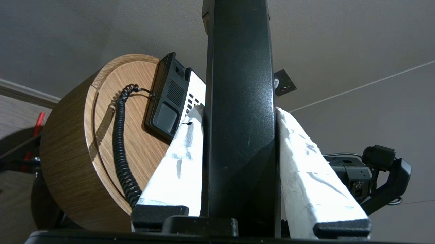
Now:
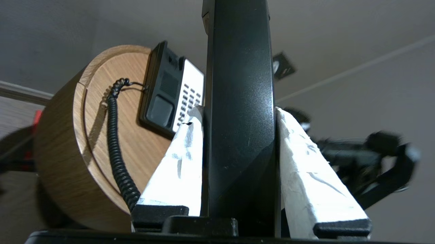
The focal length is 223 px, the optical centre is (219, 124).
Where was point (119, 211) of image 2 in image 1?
[121, 212]
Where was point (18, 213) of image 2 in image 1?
[11, 215]
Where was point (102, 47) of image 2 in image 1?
[112, 55]
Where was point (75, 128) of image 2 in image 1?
[85, 128]
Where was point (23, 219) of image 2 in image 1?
[15, 221]
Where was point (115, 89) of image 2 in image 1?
[125, 93]
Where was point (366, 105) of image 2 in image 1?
[362, 124]
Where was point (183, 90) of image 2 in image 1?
[187, 100]
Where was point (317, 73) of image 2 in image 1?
[315, 91]
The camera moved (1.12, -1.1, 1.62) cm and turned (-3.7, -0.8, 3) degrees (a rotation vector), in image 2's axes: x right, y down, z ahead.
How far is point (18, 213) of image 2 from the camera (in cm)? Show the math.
Same point in image 1: (11, 215)
Lens distortion: small
Without the rotation = (11, 215) rotated by (3.7, 0.8, -3) degrees = (26, 208)
Parallax in x = 26 - 18 = 8 px, too small to triangulate
Depth ≈ 68.2 cm
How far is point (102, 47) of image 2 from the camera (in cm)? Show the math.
Same point in image 1: (112, 55)
Lens distortion: small
Without the rotation = (112, 55) rotated by (3.7, 0.8, -3) degrees = (110, 45)
Parallax in x = 110 - 102 = 8 px, too small to triangulate
Depth ≈ 59.2 cm
